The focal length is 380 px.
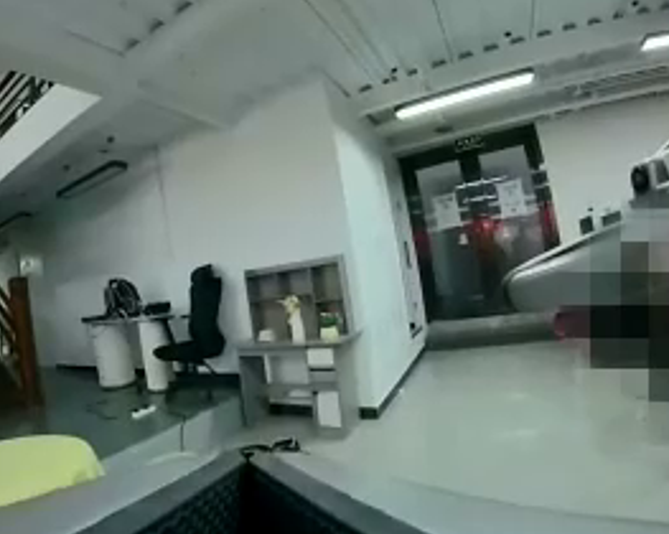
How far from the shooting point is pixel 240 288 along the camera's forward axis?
340.5 cm

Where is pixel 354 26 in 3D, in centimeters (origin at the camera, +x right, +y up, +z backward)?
(20.6, 176.3, -257.9)

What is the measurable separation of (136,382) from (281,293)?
6.776 feet

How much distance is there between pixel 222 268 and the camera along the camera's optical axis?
3480 mm

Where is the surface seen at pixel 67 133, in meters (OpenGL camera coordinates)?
(-2.146, 1.122, -2.544)

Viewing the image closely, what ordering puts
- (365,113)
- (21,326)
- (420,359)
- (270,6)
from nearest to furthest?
(270,6) → (21,326) → (365,113) → (420,359)

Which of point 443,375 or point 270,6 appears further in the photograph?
point 443,375

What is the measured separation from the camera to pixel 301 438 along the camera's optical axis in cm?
276.5

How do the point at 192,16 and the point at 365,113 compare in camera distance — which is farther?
the point at 365,113

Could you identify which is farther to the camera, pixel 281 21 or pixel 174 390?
pixel 174 390

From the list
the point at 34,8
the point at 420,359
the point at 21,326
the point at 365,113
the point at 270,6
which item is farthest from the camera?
the point at 420,359

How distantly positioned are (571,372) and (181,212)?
406.2 centimetres

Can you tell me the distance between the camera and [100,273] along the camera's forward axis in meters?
4.240

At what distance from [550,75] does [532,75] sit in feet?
4.420

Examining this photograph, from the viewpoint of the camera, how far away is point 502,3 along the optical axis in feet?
8.258

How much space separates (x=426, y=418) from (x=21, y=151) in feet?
14.031

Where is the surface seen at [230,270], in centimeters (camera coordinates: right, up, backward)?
(-96.0, -3.7, -344.4)

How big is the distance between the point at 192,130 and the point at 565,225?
465.2 centimetres

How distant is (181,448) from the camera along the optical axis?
7.825ft

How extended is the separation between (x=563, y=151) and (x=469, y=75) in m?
2.183

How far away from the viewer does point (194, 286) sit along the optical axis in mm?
3457

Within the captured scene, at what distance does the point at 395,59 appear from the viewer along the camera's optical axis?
318.3cm

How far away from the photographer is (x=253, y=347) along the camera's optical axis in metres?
2.960
